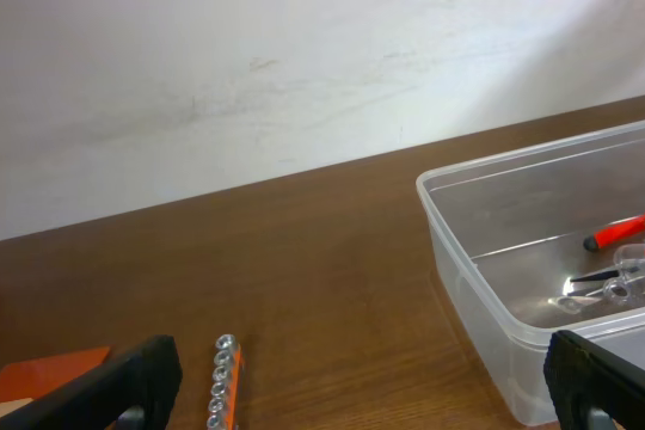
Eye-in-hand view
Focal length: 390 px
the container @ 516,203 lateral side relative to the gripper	Right.
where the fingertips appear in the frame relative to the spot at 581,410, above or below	Above.
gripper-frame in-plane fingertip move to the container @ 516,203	Right 14 centimeters, down 7 centimeters.
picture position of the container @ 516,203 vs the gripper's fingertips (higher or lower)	Higher.
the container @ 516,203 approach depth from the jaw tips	25 centimeters.
